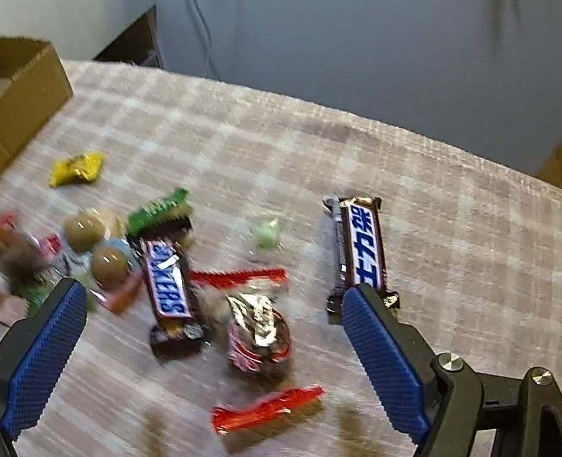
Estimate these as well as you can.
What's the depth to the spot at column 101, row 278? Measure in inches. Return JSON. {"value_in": 7.9}
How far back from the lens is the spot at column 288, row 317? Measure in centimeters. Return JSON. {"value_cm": 20.6}
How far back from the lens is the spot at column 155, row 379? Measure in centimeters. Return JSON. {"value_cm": 18.1}
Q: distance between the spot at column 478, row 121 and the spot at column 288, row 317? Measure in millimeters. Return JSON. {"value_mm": 686}
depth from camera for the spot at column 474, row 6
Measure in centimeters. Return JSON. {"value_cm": 48.6}
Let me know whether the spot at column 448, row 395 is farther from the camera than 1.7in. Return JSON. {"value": true}
